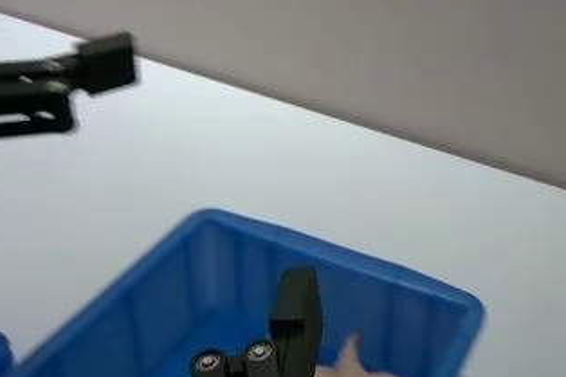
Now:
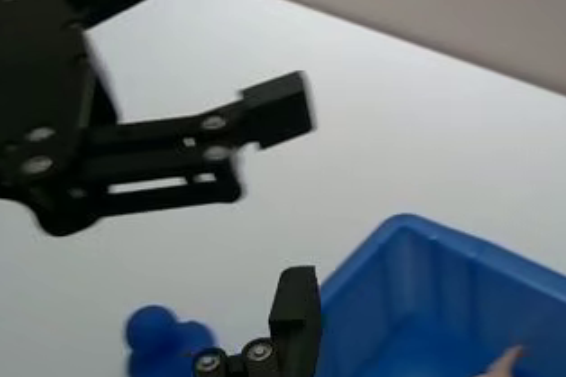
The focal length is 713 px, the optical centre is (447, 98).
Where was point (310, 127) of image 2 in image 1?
[134, 78]
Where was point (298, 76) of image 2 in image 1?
[127, 36]
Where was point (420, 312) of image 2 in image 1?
[222, 304]
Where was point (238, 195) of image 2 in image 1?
[70, 128]
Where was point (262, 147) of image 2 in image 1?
[90, 94]
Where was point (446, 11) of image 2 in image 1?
[247, 46]
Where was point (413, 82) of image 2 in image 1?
[215, 110]
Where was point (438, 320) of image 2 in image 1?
[239, 309]
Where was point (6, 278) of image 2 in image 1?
out of view
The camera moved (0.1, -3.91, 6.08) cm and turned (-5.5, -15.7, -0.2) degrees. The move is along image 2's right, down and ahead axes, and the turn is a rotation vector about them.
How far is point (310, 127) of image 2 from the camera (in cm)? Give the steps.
In image 1: (134, 78)
Lens distortion: small
Without the rotation = (134, 78) rotated by (5.5, 15.7, 0.2) degrees = (346, 12)
Parallax in y = 12 - 127 = -115 px
Pixels from centre = 12 - 98 = -86 px
Depth = (focal length * move down - pixels from centre * move ahead) / parallax = (713 * (-3.91) - (-86) * 6.08) / (-115) = (-2787.83 - (-522.88)) / (-115) = -2264.95 / (-115) = 19.7 cm
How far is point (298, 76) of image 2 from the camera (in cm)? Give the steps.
In image 1: (127, 36)
Lens distortion: small
Without the rotation = (127, 36) rotated by (5.5, 15.7, 0.2) degrees = (339, -27)
Parallax in y = -27 - 76 = -103 px
Pixels from centre = -27 - 98 = -125 px
Depth = (focal length * move down - pixels from centre * move ahead) / parallax = (713 * (-3.91) - (-125) * 6.08) / (-103) = (-2787.83 - (-760)) / (-103) = -2027.83 / (-103) = 19.7 cm
